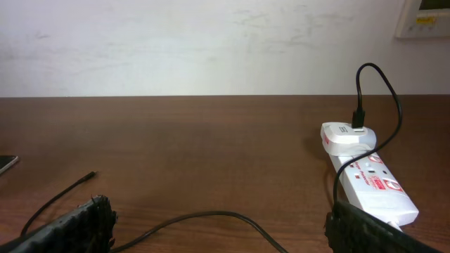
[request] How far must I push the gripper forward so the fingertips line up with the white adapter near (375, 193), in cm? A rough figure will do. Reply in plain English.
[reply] 15 cm.
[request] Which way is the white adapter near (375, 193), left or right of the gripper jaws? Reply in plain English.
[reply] right
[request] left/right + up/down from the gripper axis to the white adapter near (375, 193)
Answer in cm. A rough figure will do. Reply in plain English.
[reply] Move 19 cm to the right and 12 cm down.
